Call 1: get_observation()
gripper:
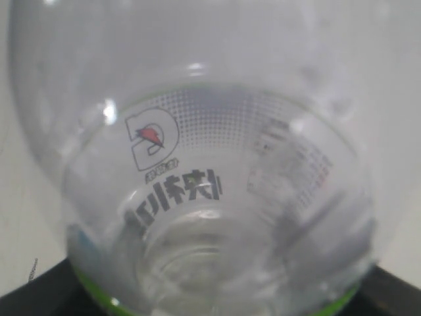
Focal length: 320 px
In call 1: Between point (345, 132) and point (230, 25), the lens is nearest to point (345, 132).
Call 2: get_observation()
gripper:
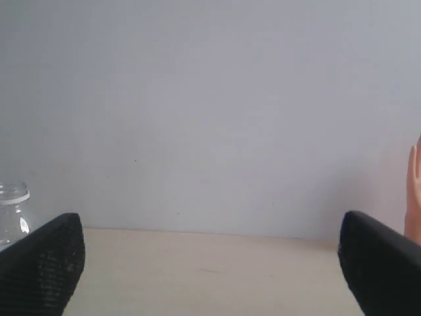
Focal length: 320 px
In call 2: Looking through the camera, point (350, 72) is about 636 millimeters away.
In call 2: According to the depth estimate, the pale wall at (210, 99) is 670 millimeters from the camera.
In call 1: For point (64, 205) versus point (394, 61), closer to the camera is point (64, 205).
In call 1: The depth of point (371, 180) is 249 millimeters.
